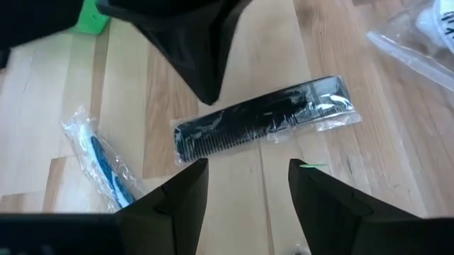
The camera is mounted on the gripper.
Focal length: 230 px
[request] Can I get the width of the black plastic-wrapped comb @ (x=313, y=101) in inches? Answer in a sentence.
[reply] I'd estimate 1.1 in.
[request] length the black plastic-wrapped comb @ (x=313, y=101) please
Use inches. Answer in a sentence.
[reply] I'd guess 5.1 in.
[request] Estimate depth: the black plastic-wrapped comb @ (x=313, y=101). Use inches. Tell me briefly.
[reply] 6.4 in or so.
